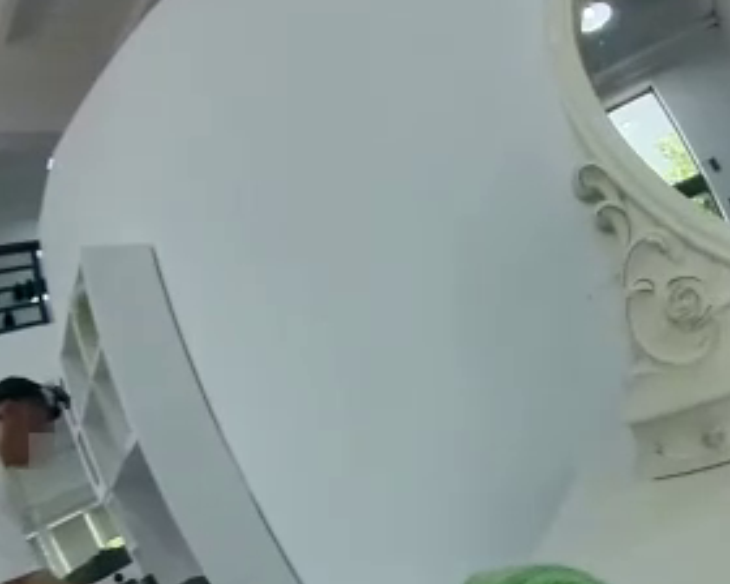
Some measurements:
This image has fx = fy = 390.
Prompt: Which is more close to camera, the surface at (559, 230) or the surface at (225, 116)?
Response: the surface at (559, 230)

Prompt: Depth reading at the surface at (220, 288)?
Response: approximately 117.6 centimeters

Prompt: How far back from the lens is the surface at (590, 353)?
Response: approximately 52.8 centimeters

Prompt: How far off is the surface at (728, 525) from whoever took this picture?
Response: approximately 19.0 centimeters

Prompt: In this picture, how far from the camera is the surface at (262, 189)?
Response: approximately 103.6 centimeters

Prompt: In this picture, how far from the camera is the surface at (535, 491)?
Response: approximately 57.1 centimeters

